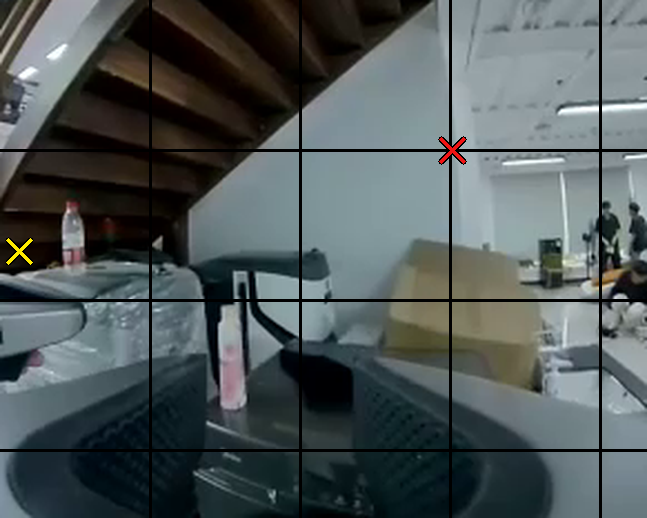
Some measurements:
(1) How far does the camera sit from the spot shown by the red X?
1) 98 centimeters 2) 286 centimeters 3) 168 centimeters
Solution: 3)
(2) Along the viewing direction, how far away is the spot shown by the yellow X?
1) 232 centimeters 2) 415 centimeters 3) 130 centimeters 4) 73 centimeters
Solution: 3)
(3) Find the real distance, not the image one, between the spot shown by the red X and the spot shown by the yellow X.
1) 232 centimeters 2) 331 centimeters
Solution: 1)
